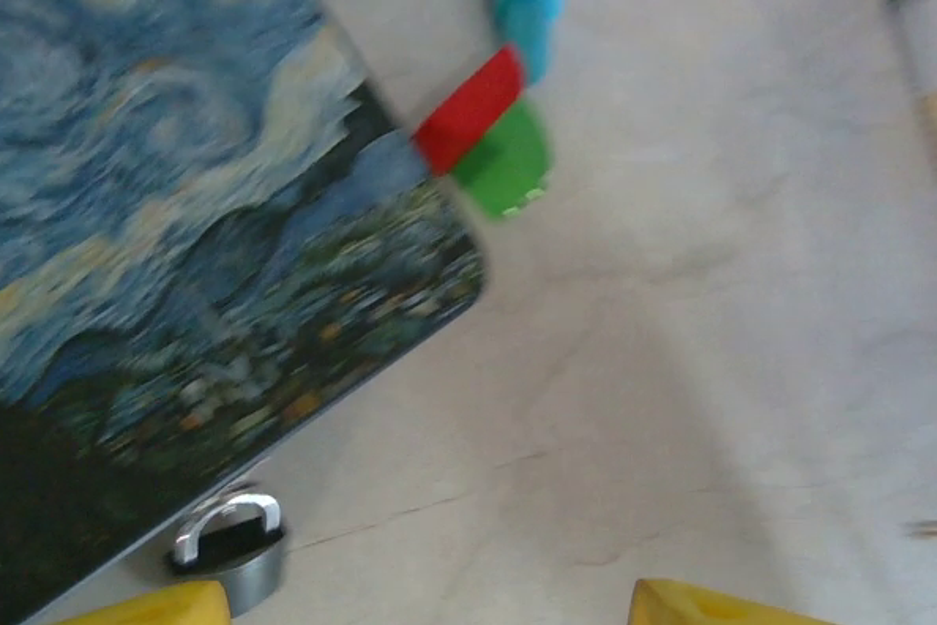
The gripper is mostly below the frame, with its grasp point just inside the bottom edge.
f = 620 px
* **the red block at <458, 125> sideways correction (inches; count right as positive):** 0.5
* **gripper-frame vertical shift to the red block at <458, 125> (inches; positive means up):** 2.2
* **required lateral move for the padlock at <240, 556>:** left
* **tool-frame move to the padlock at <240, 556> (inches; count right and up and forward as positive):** [-1.9, -1.5, 2.2]
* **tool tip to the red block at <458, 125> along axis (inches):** 7.2
